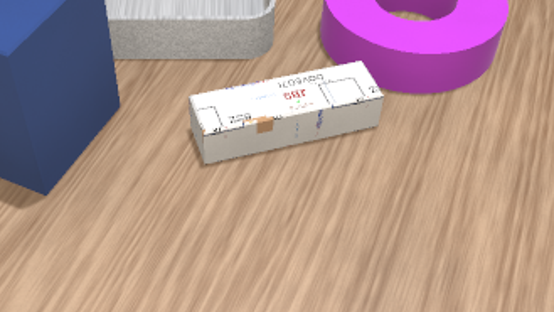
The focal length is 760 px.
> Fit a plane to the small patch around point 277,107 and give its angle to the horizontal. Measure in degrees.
approximately 2 degrees
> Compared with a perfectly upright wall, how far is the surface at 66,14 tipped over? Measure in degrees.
approximately 1 degree
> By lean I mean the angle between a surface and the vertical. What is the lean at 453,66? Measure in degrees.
approximately 0 degrees
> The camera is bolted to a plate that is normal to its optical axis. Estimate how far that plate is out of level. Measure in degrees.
approximately 43 degrees
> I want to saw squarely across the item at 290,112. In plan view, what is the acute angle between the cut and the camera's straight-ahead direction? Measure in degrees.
approximately 19 degrees
